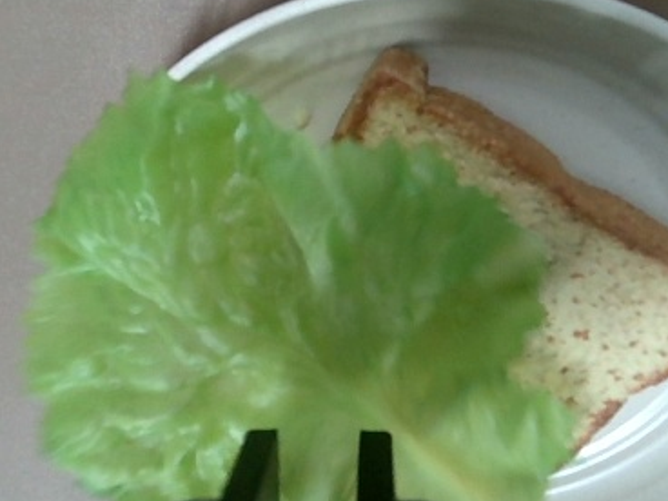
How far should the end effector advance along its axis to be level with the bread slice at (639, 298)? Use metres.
0.021
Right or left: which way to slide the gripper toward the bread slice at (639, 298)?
right
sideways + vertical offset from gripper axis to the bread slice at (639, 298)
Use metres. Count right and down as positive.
[0.081, -0.037]
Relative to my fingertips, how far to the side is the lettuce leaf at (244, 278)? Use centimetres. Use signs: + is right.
-1.5
